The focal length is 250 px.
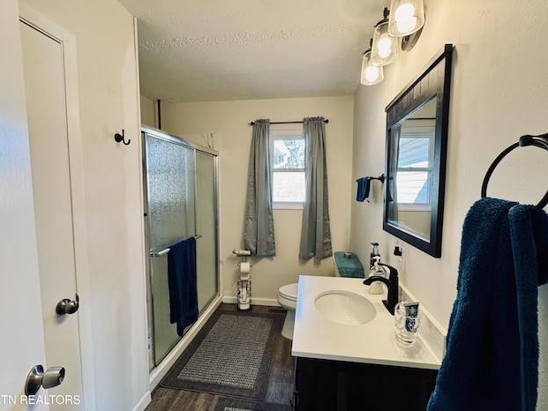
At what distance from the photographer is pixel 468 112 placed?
2.65ft

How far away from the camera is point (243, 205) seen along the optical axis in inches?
116

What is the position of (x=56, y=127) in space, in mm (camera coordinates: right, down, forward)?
(-897, -321, 1030)

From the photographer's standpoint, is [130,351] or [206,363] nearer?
[130,351]

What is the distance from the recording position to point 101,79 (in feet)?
4.09

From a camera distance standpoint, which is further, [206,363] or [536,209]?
[206,363]

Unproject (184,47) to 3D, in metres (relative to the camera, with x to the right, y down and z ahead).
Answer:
(-0.64, -1.13, 1.79)

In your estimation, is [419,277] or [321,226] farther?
[321,226]

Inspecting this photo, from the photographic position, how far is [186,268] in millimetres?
2076

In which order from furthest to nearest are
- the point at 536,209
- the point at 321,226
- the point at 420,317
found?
the point at 321,226, the point at 420,317, the point at 536,209

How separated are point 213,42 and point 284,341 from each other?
2510 mm

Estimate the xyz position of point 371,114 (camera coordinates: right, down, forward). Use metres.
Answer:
(0.77, -0.71, 1.96)

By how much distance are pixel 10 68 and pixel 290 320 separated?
104 inches

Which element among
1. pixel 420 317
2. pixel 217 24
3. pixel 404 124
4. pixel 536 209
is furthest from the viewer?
pixel 217 24

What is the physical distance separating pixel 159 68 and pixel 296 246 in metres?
2.18

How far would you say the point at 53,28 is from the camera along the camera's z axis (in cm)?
102

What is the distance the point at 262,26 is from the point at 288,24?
160 mm

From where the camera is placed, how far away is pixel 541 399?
20.9 inches

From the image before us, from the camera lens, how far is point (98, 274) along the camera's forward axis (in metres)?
1.24

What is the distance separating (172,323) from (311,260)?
1570mm

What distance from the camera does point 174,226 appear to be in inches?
80.4

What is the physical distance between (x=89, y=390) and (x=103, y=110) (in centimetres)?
137

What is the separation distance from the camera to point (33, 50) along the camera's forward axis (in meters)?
0.95
